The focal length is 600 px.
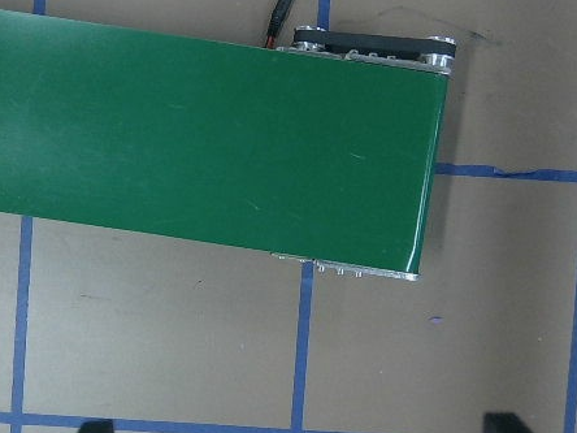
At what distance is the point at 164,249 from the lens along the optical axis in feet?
1.698

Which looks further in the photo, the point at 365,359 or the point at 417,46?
the point at 365,359

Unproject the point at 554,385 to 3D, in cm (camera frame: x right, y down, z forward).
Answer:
(23.3, 14.9, 54.5)

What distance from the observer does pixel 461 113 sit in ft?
1.729

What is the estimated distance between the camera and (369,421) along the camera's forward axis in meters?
0.537

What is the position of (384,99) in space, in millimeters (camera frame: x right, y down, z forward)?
(71, -88, 452)

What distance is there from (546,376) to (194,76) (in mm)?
398

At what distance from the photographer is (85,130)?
44.3cm

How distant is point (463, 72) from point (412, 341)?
0.238 meters

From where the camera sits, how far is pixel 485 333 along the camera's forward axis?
53.9 cm

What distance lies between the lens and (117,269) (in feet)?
1.693

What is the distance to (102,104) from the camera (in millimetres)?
443

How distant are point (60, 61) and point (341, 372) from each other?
34.6cm

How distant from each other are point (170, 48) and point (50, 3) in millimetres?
141

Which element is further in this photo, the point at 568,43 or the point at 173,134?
the point at 568,43

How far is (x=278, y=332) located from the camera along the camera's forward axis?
52.8cm

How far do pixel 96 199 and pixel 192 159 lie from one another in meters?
0.078

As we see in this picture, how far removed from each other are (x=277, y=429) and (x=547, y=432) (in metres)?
0.239

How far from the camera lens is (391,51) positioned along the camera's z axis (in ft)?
1.506

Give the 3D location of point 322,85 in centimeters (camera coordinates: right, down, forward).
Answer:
(2.6, -9.8, 45.0)

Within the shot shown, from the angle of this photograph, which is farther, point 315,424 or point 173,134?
point 315,424
